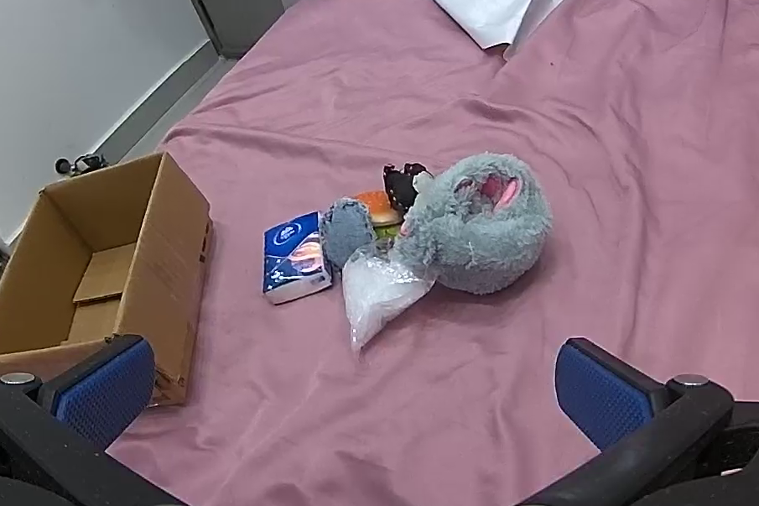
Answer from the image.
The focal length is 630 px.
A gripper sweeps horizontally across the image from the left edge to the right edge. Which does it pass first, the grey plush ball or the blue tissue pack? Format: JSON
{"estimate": "the blue tissue pack"}
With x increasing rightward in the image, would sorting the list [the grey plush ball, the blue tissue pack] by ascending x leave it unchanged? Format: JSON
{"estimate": "no"}
